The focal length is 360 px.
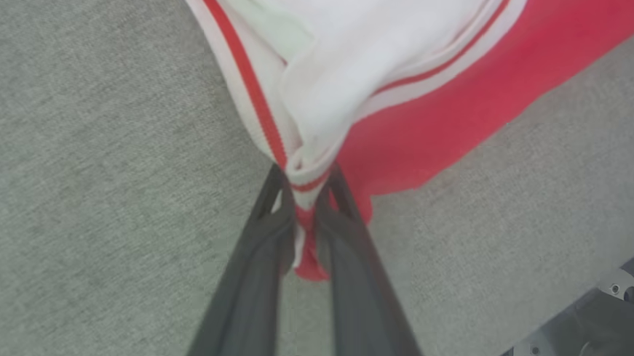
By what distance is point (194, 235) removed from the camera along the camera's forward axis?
14.5cm

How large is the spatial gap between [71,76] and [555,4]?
0.666 ft

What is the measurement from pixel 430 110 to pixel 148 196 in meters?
0.119

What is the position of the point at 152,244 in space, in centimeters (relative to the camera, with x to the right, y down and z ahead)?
(-6.5, 2.6, 14.3)

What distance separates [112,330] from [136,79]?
100mm

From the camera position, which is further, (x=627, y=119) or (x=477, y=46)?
(x=627, y=119)

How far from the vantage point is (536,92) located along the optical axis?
0.154 meters

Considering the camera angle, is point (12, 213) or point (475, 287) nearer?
point (12, 213)

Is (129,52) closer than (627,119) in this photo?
Yes

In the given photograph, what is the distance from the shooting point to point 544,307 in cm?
17.6

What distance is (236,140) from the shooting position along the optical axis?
142 millimetres

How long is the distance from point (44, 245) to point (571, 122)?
233mm

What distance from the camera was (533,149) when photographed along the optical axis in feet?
0.534

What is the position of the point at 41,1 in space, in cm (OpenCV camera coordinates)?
(-10.8, -6.9, 13.0)

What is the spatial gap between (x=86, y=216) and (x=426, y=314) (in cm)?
15.2

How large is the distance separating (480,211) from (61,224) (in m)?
0.176

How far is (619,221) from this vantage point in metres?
0.177

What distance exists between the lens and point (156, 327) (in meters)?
0.149

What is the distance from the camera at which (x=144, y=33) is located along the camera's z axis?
13.5cm

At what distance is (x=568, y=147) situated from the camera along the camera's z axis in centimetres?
16.5

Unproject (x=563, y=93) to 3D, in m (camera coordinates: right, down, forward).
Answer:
(0.115, -0.039, 0.160)
